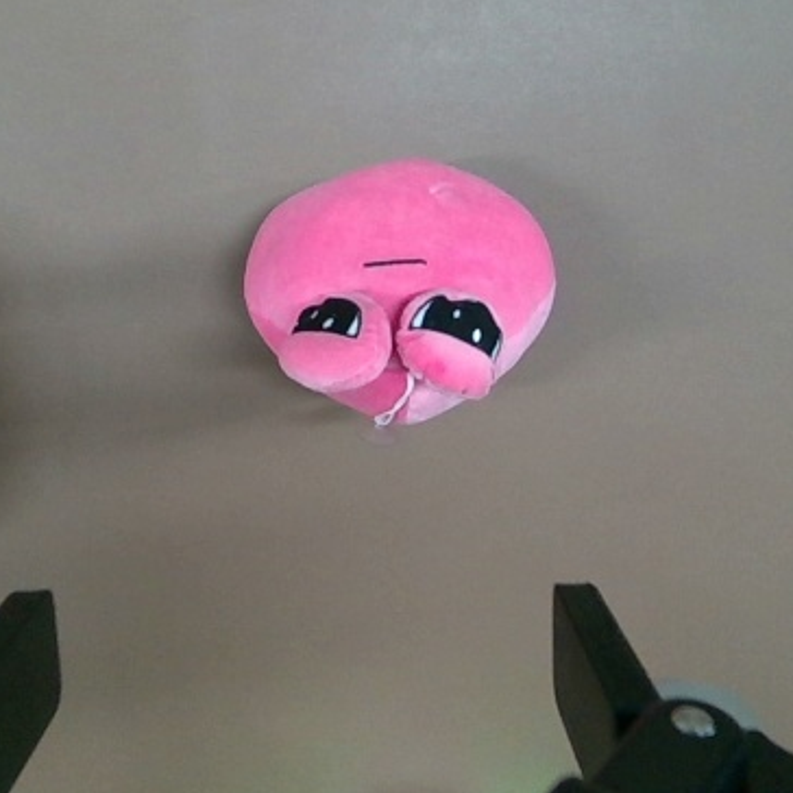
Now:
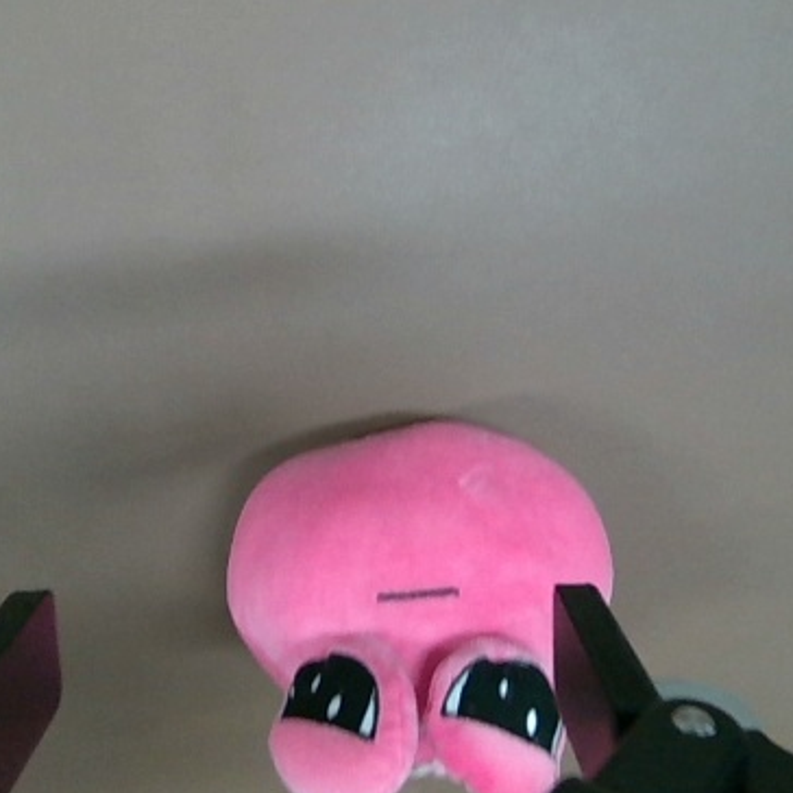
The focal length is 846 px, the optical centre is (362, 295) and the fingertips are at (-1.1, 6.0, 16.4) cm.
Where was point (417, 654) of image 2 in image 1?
[392, 301]
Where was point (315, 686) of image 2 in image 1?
[313, 316]
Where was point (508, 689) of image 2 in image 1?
[460, 314]
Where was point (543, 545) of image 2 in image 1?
[496, 240]
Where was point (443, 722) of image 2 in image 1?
[410, 333]
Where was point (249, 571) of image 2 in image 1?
[262, 264]
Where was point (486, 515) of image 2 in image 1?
[451, 213]
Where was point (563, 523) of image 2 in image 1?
[513, 230]
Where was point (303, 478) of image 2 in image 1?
[307, 193]
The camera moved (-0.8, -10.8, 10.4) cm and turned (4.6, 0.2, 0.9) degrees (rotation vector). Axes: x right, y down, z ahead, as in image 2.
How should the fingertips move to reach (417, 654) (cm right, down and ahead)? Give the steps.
Same point in image 1: (392, 301)
Lens distortion: small
With the camera's turn undone = (392, 301) rotated by (-4.6, -0.2, -0.9) degrees = (390, 369)
Disparity in y = 369 - 654 = -285 px
Pixels from centre = 369 - 295 = 74 px
Depth = (focal length · move down - pixels from centre · move ahead) / disparity = (846 · (-10.8) - 74 · 10.4) / (-285) = (-9136.8 - 769.6) / (-285) = -9906.4 / (-285) = 34.8 cm
Right of the camera = (x - centre x) · depth / focal length = (417 - 362) · 34.8 / 846 = 2.3 cm
Down from the camera = (y - centre y) · depth / focal length = (654 - 295) · 34.8 / 846 = 14.8 cm
From the fingertips = (right, down, depth) - fingertips = (2.3, 14.8, 34.8) - (-1.1, 6.0, 16.4) = (3.4, 8.8, 18.4) cm
Would the fingertips close on that exact spot? no
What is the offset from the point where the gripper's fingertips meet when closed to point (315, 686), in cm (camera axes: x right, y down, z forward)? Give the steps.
Same point in image 1: (313, 316)
Lens distortion: small
With the camera's turn undone = (313, 316) rotated by (-4.6, -0.2, -0.9) degrees = (311, 385)
Disparity in y = 385 - 686 = -301 px
Pixels from centre = 385 - 295 = 90 px
Depth = (focal length · move down - pixels from centre · move ahead) / disparity = (846 · (-10.8) - 90 · 10.4) / (-301) = (-9136.8 - 936) / (-301) = -10072.8 / (-301) = 33.5 cm
Right of the camera ≈ -1.9 cm
Down from the camera ≈ 15.7 cm
From the fingertips = (right, down, depth) - fingertips = (-1.9, 15.7, 33.5) - (-1.1, 6.0, 16.4) = (-0.8, 9.7, 17.1) cm
Would the fingertips close on that exact spot? no
